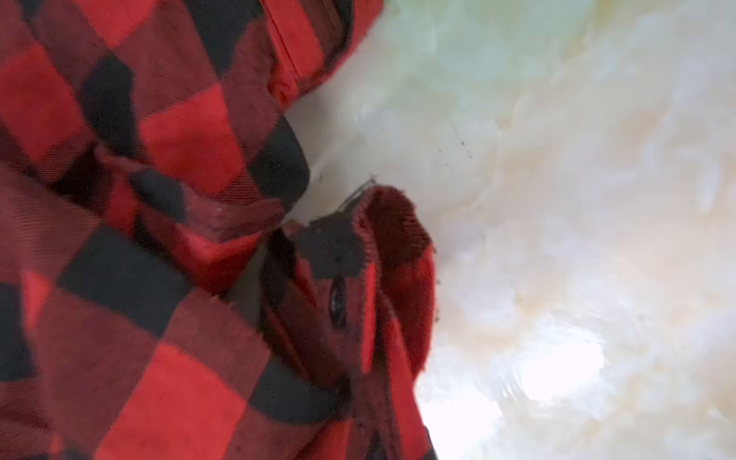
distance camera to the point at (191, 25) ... 16.4 cm
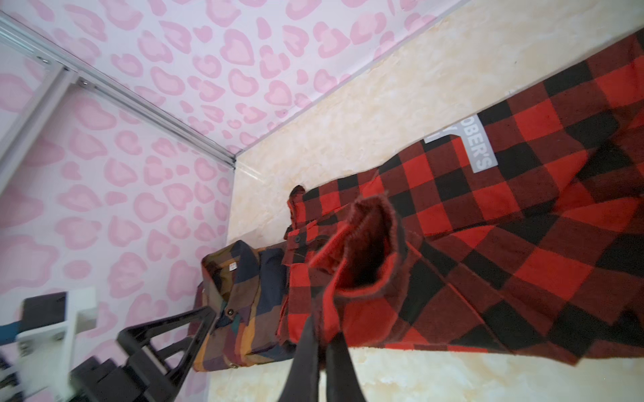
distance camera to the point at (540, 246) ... 21.5 cm
